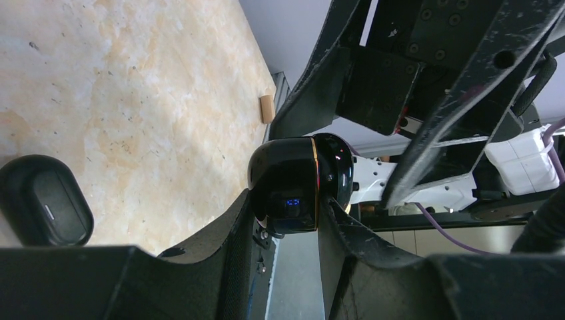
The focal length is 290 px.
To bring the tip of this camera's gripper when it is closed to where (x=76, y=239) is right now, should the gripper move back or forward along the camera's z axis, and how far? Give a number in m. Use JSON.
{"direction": "forward", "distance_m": 0.032}

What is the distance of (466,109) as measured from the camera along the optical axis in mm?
123

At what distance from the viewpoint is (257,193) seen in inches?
4.83

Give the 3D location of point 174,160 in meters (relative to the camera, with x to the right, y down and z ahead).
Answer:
(-0.121, 0.000, 0.307)

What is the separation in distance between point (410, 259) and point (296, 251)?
23.17 inches

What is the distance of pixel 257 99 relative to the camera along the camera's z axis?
0.54 metres

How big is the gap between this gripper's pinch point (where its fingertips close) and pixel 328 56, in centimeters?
8.0

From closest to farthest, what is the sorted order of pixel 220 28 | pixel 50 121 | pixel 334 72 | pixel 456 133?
pixel 456 133
pixel 334 72
pixel 50 121
pixel 220 28

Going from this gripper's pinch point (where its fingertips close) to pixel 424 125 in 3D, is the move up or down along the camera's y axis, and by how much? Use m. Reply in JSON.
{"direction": "up", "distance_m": 0.034}

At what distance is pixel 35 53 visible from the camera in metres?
0.19

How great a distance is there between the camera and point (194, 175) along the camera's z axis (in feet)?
1.10

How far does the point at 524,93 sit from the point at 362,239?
0.24 meters

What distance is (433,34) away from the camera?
0.16 meters

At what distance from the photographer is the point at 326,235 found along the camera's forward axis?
0.367 feet

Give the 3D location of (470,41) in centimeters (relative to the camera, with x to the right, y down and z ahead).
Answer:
(9.5, -6.1, 14.7)

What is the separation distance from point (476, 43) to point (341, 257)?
0.14 m

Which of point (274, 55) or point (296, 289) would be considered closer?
point (296, 289)

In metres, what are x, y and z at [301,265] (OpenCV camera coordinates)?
(0.031, 0.233, 0.634)

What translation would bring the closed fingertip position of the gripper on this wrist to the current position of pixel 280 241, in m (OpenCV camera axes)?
(-0.013, 0.134, 0.395)

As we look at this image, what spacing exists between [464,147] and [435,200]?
0.32 metres

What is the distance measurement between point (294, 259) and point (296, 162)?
0.53m

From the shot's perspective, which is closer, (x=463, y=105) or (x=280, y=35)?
(x=463, y=105)

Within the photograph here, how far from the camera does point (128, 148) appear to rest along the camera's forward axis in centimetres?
25.5

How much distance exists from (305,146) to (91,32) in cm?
22.5

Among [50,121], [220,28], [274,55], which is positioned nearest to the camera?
[50,121]

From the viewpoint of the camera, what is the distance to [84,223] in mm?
187
